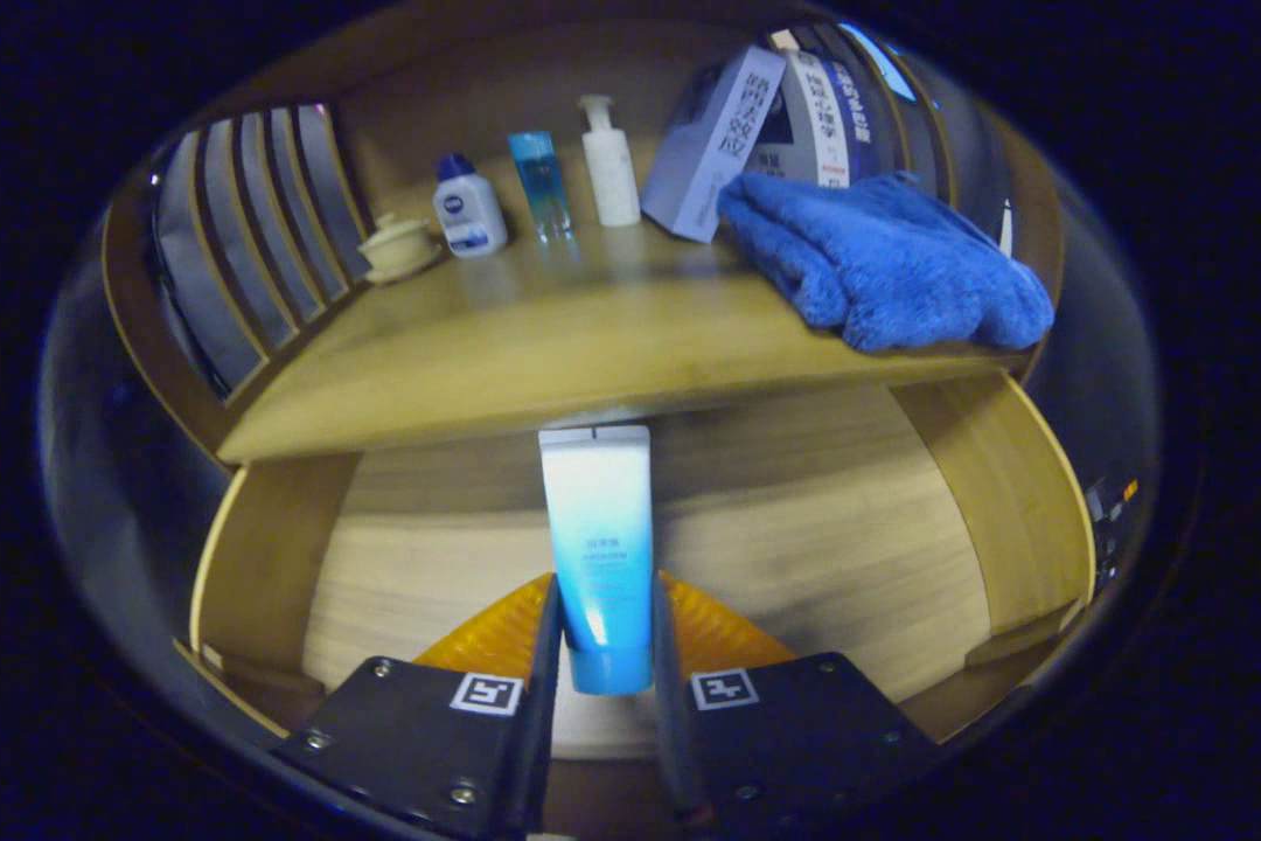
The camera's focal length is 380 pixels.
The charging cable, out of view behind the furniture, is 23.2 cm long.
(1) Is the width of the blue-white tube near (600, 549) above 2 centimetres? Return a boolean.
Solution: True
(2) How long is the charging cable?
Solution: The charging cable is 23.2 cm long.
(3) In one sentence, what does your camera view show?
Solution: A gripper holds a tube over an open wooden drawer, with toiletries, books and a fluffy cloth on the surface behind it.
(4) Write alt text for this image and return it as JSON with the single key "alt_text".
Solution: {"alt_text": "Fisheye view of a gripper with orange fingers holding a blue and white tube above an open, empty-looking wooden drawer"}
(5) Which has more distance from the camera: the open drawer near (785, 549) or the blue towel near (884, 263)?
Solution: The open drawer
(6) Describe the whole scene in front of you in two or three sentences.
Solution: Your gripper is holding a blue and white tube above an open wooden drawer. On the wooden surface behind it are a small lidded cup, several toiletry containers, some books with Chinese writing and a folded blue towel. The fisheye lens leaves the edges of the view dark.
